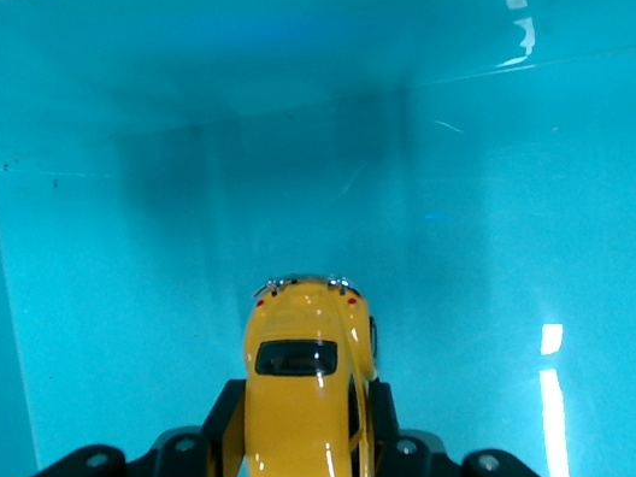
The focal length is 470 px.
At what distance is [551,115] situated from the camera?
0.514 ft

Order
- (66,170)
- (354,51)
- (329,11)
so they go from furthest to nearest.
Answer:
(66,170), (354,51), (329,11)

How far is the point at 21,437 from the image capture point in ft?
0.736

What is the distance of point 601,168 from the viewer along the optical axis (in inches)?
6.08

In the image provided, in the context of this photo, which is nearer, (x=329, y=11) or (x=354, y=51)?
(x=329, y=11)

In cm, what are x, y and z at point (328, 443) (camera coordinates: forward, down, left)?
(14.4, 6.4, -0.3)

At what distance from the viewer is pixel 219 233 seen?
19.4 cm

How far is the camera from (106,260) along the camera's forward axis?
0.210 meters

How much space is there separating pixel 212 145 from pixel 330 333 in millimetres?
92

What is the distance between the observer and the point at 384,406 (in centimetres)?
13.8

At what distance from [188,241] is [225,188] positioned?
0.028 m

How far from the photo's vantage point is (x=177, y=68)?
135 mm

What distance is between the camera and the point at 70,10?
4.00 inches

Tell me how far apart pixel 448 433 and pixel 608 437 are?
0.057 meters

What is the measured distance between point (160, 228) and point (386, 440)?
0.131m

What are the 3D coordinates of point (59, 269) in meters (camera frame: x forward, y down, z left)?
(0.217, 0.014, 0.117)

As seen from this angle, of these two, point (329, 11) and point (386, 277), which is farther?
point (386, 277)

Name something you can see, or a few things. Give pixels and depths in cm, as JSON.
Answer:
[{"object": "bin wall", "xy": [316, 164], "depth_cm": 18.0}, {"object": "yellow beetle car", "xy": [306, 394], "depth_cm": 14.5}]
